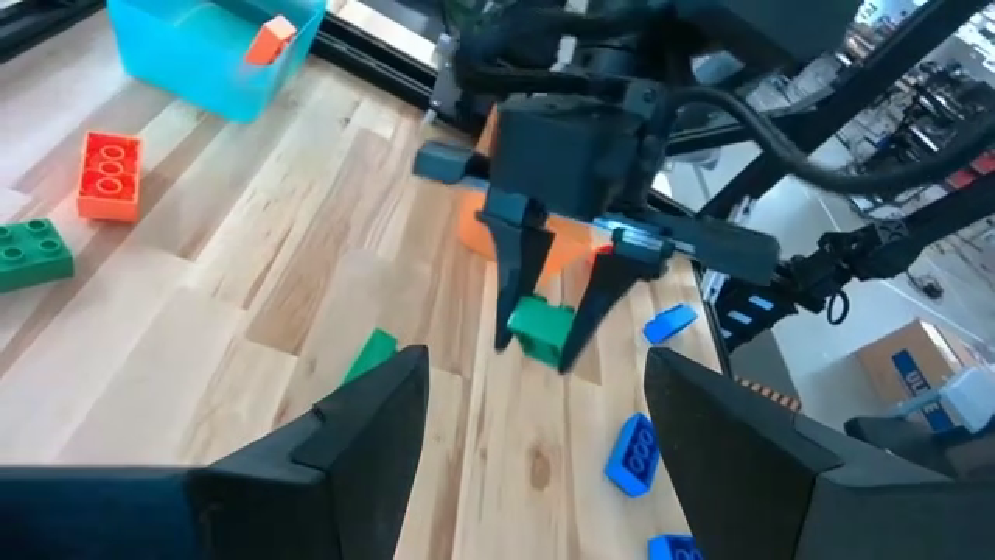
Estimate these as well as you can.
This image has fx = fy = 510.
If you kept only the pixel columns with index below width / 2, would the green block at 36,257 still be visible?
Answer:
Yes.
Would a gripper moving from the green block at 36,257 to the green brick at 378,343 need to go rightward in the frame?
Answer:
Yes.
